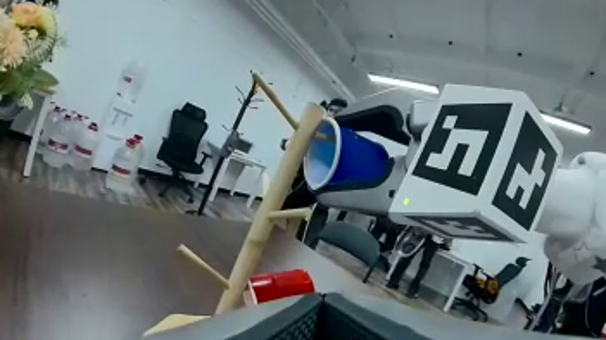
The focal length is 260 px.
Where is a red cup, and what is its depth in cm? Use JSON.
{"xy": [266, 287], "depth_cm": 26.1}
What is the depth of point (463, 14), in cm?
287.7
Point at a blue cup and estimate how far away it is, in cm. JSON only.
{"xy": [339, 157], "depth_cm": 23.2}
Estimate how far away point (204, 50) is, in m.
3.037
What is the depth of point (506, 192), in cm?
11.4
